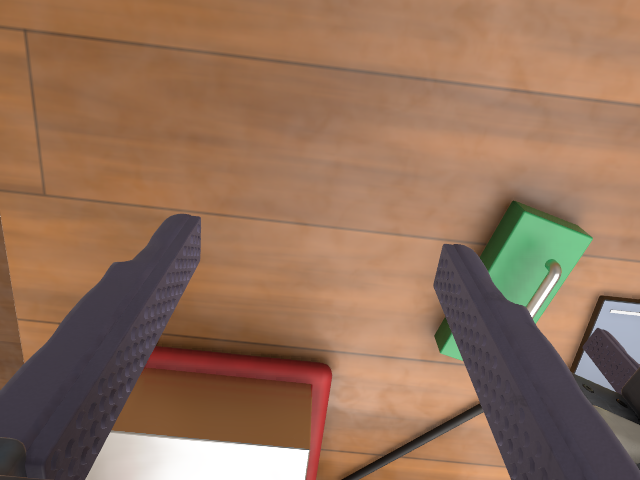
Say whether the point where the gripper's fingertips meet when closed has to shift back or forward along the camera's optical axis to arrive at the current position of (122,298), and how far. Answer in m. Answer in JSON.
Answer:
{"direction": "back", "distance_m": 0.057}

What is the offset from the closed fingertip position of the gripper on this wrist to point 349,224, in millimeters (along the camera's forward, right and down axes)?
(290, 27, -18)

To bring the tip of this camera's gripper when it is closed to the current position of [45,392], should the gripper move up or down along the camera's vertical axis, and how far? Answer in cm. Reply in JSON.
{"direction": "down", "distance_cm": 2.2}

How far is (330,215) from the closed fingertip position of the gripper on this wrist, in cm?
28.8

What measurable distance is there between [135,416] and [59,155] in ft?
0.79

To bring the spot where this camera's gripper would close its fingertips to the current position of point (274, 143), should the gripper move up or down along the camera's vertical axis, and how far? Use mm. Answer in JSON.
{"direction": "up", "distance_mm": 88}

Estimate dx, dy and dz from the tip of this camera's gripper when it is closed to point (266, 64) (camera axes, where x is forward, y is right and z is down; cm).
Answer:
(23.3, -4.4, -14.7)

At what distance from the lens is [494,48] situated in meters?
0.40

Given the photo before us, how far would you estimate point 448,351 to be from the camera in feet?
1.57

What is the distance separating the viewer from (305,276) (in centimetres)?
48.1

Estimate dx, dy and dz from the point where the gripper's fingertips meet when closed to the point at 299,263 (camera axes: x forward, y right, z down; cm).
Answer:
(30.7, -2.0, 1.9)

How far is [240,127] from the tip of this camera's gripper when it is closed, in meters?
0.28

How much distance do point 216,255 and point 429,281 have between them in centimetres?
20.9

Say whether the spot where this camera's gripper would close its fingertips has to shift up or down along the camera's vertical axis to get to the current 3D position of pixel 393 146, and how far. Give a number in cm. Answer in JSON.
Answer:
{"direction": "up", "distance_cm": 8.5}

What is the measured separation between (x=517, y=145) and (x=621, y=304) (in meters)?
0.20

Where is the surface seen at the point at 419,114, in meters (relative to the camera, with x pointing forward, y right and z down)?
(0.416, 0.084, -0.106)

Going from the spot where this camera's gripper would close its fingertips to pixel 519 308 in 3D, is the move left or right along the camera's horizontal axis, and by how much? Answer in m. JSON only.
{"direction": "right", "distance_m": 0.052}

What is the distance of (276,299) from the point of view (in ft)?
1.61

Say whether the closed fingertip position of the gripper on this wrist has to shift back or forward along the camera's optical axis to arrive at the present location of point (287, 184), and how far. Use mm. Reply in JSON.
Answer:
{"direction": "forward", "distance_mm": 275}

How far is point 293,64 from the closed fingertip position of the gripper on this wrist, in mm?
277
